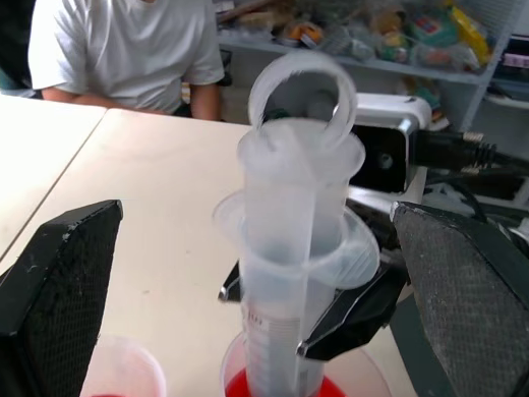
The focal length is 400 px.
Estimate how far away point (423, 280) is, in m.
0.088
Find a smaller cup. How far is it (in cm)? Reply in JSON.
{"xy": [135, 372], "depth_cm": 24.1}
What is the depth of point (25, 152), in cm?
55.8
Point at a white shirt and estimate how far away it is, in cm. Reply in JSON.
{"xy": [102, 42], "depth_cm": 92.1}
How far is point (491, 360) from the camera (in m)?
0.065
